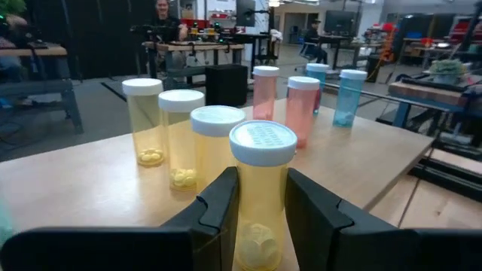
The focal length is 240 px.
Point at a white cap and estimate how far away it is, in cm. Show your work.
Location: (263, 140)
Edges: (230, 143), (296, 143)
Apparent size = 296 - 230 = 66 px
True size ≈ 2.4 cm
Distance = focal length · true size / apparent size = 240 · 2.4 / 66 = 8.7 cm
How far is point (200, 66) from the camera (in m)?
3.439
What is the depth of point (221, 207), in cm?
6.9
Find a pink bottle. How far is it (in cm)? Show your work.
Location: (303, 86)
Edges: (286, 110), (312, 113)
Apparent size = √((312 - 286)² + (113 - 110)²) = 26 px
True size ≈ 2.3 cm
Distance = focal length · true size / apparent size = 240 · 2.3 / 26 = 21.2 cm
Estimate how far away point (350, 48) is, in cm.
500.2
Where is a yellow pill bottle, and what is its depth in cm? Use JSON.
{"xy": [179, 101], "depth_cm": 13.3}
